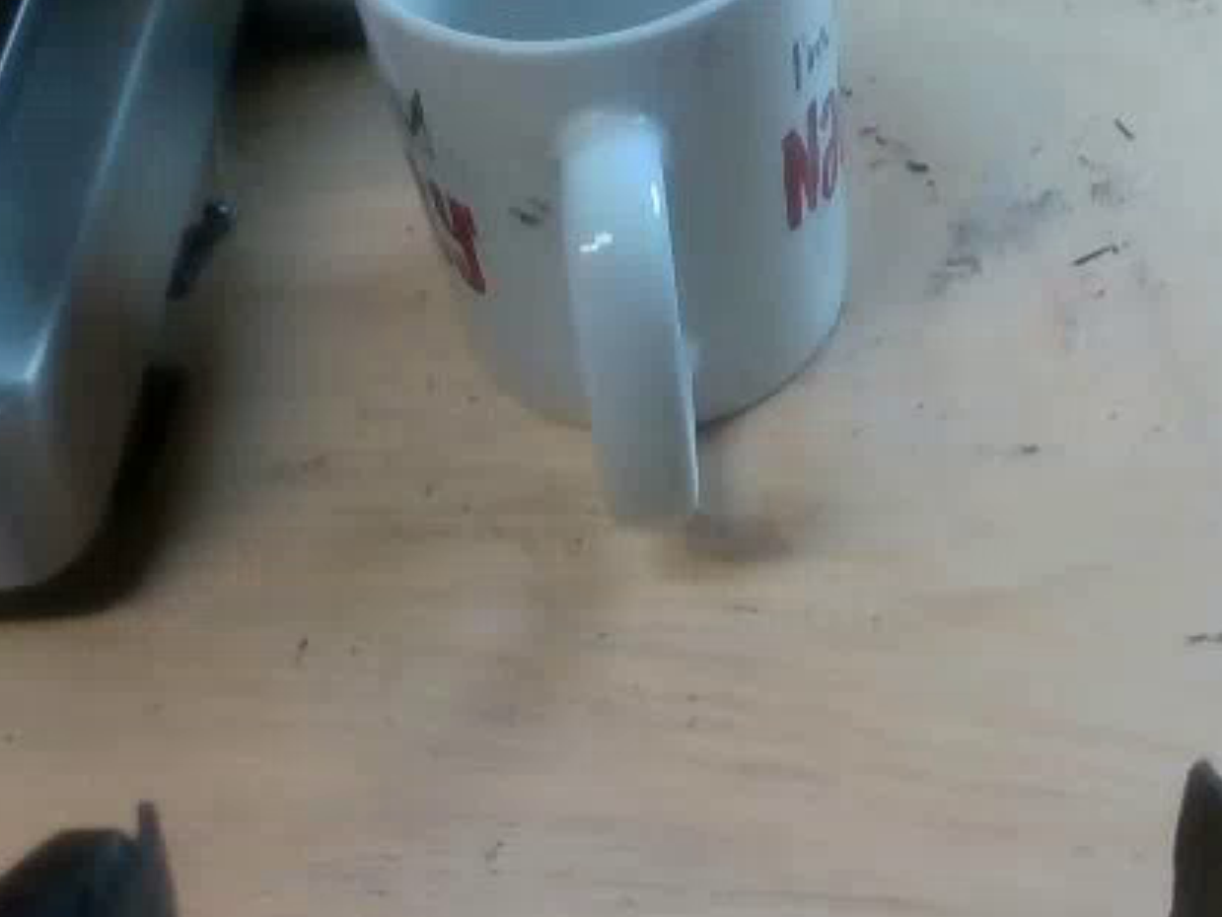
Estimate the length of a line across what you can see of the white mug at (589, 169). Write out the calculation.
Actual size ≈ 7.8 cm
Opposite edges: (419, 181), (844, 152)
Size in the image = √((844 - 419)² + (181 - 152)²) = 426 px
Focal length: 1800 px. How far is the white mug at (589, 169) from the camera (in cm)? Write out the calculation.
Distance = focal length · actual size / size in the image = 1800 · 7.8 / 426 = 33.0 cm
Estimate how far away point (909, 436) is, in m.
0.346
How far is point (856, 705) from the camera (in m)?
0.314
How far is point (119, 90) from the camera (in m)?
0.350
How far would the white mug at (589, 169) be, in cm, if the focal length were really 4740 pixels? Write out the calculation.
Distance = focal length · actual size / size in the image = 4740 · 7.8 / 426 = 86.8 cm
